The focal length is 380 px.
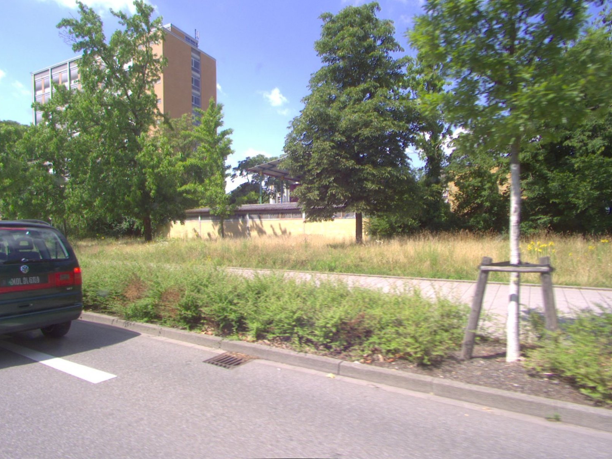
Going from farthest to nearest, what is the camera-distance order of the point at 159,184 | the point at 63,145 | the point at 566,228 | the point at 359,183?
1. the point at 159,184
2. the point at 63,145
3. the point at 566,228
4. the point at 359,183

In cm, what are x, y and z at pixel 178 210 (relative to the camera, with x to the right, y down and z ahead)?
(-874, -125, 2530)

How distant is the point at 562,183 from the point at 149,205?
22.2 m

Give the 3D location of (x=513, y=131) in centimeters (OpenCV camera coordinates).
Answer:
(214, -97, 398)

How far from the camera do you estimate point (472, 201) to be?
22.0 metres

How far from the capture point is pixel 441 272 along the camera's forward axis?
34.6ft

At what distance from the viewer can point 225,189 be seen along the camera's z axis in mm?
20582

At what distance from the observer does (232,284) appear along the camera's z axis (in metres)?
5.82

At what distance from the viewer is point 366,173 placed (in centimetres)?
1576

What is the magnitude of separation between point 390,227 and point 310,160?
31.8 feet

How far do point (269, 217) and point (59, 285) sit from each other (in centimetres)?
2588

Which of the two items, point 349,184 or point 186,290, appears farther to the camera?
point 349,184

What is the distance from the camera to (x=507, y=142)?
417 cm

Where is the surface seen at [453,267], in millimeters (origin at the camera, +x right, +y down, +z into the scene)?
(4483, 1122, 11607)

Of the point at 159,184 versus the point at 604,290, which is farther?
the point at 159,184

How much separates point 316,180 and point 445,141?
12.3m

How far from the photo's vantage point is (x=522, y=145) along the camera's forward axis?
397 cm

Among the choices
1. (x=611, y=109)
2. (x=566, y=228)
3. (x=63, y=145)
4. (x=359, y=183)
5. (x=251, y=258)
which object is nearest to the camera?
(x=611, y=109)

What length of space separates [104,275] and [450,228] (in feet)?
62.8

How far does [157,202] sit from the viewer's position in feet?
78.5

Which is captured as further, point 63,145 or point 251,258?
point 63,145

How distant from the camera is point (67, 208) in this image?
22.6m

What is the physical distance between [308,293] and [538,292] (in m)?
5.50
